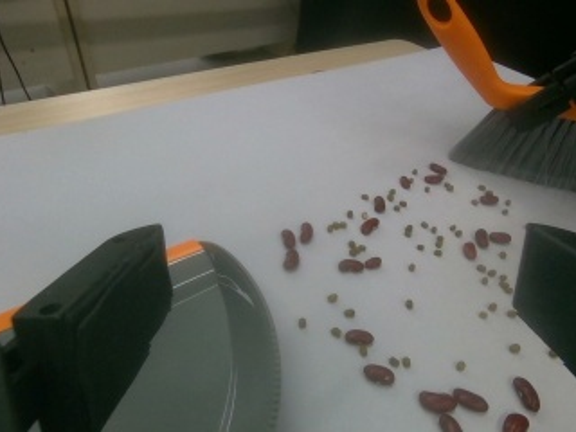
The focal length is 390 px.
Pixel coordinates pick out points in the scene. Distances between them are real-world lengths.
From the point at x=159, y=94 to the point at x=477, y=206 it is 13.7 inches.
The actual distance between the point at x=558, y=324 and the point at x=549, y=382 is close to 6.2 inches.
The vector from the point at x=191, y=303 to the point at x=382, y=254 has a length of 4.9 inches.
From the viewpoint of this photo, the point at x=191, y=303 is 8.4 inches away.
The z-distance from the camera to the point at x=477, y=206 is 12.0 inches.
